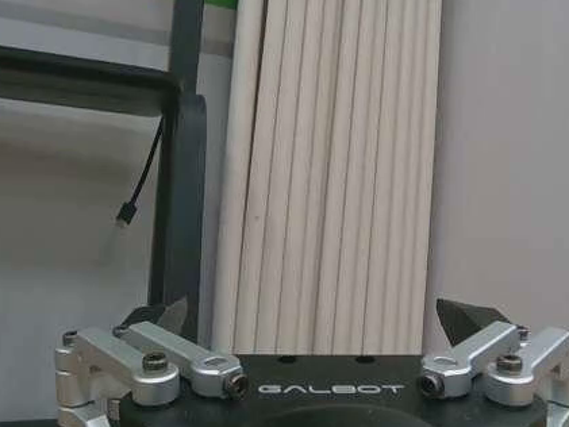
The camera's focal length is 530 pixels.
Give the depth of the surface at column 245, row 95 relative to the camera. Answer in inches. about 32.0in
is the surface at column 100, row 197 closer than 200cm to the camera yes
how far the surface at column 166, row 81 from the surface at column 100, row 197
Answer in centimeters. about 35.5cm
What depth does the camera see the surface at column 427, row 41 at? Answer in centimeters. about 90.7cm
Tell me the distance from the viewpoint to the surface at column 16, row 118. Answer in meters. about 0.814m
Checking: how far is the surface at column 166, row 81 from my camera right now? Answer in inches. about 23.0in
